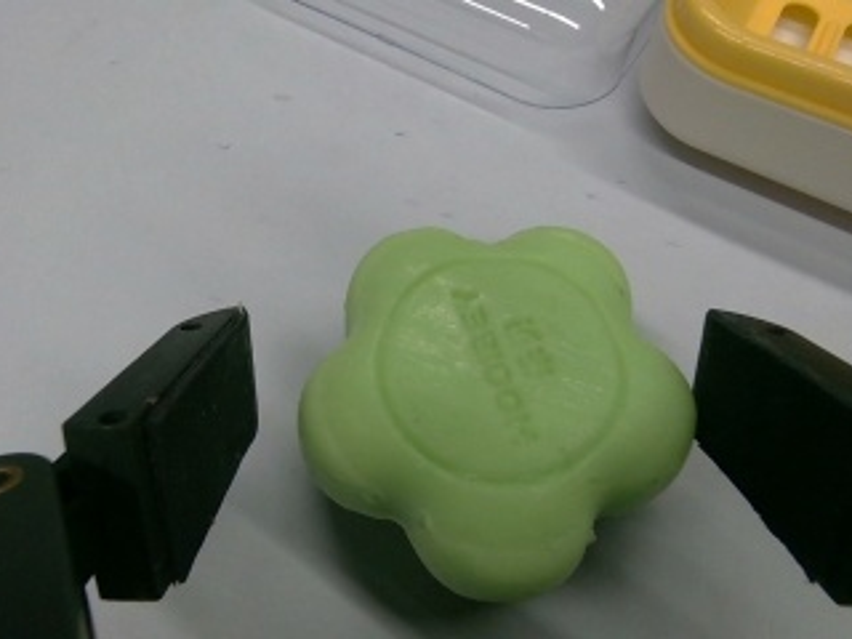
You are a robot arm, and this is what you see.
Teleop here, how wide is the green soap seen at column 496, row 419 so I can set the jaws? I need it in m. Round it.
It measures about 0.06 meters.
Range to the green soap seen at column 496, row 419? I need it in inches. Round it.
Close to 3 inches.
